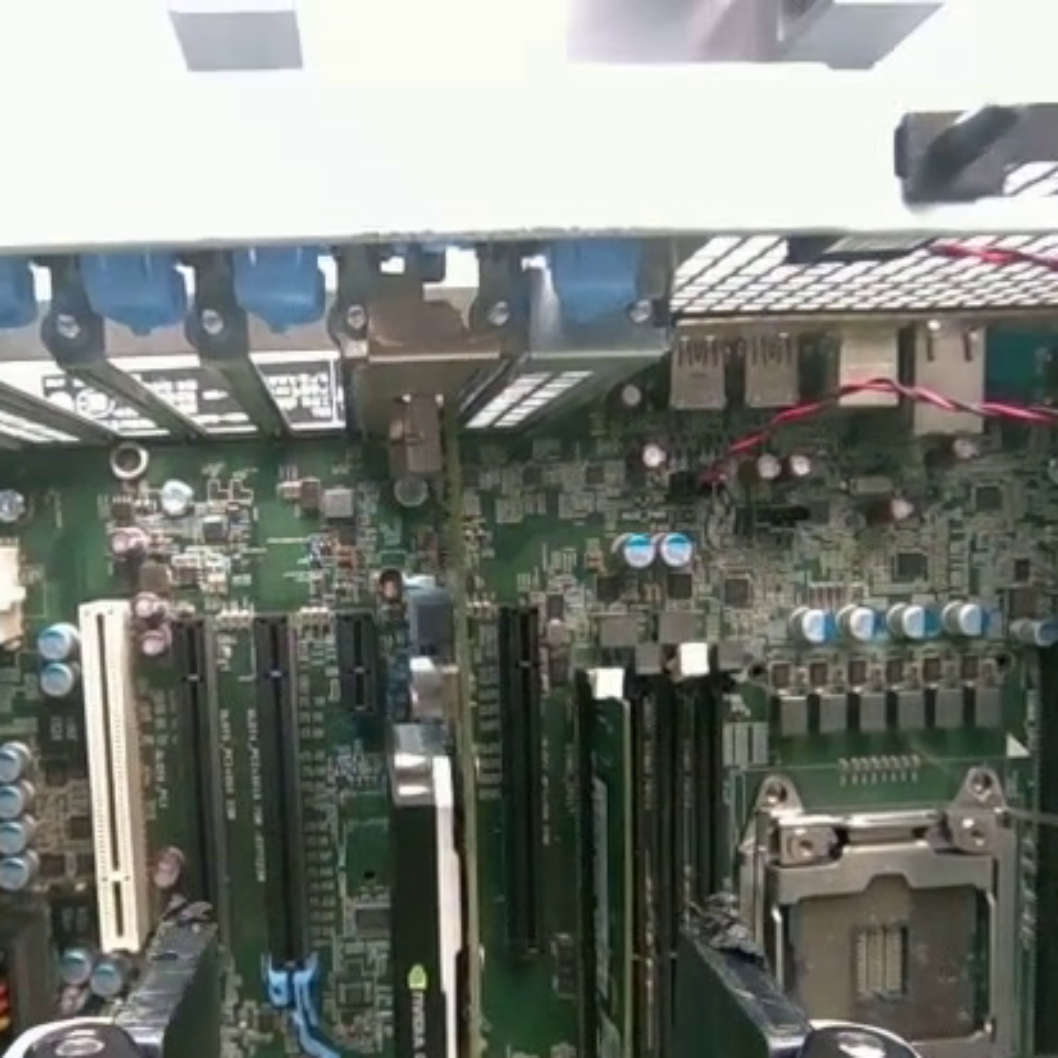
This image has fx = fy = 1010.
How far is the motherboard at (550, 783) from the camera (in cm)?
26.1
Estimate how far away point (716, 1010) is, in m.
0.118
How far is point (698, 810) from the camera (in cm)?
26.0
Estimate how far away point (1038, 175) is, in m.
0.106
